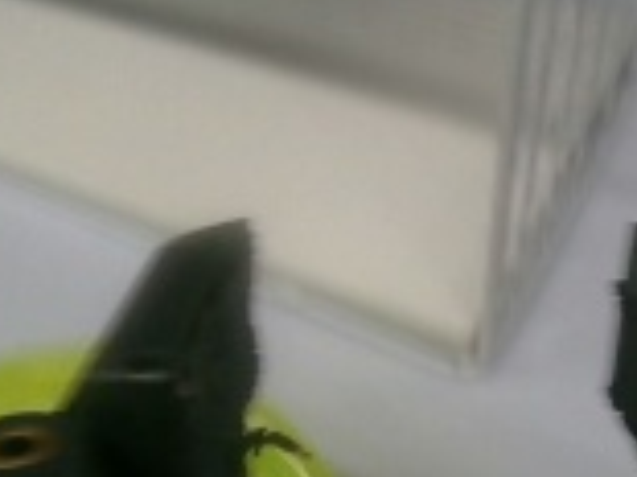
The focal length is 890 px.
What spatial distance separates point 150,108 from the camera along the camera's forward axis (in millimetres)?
301

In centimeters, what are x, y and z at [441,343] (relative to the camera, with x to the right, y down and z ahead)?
(3.2, 2.7, 23.2)

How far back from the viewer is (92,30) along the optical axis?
335 mm

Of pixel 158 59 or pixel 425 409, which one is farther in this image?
pixel 158 59

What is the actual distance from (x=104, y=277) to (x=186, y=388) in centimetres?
20.2

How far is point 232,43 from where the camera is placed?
32.3cm

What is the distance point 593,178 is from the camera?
0.281 m

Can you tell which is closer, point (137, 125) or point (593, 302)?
point (593, 302)

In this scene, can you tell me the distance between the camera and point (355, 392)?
0.233 m

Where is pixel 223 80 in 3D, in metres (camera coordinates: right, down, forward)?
(-0.032, -0.054, 0.308)

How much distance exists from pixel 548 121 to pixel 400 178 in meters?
0.053

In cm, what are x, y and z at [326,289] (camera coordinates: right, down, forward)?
(0.2, 1.4, 24.4)

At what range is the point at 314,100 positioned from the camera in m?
0.296

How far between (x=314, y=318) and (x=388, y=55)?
10.7 cm

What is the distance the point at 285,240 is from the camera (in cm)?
25.4

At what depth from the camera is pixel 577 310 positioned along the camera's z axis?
24.5 centimetres

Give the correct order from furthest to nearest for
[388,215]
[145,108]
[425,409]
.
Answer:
[145,108], [388,215], [425,409]

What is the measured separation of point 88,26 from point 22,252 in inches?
3.98

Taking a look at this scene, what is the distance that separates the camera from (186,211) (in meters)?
0.265

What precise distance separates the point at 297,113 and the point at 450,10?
0.077 metres

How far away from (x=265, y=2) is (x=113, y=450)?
0.285 meters

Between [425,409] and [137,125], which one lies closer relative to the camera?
[425,409]

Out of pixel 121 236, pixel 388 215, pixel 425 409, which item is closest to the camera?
pixel 425 409
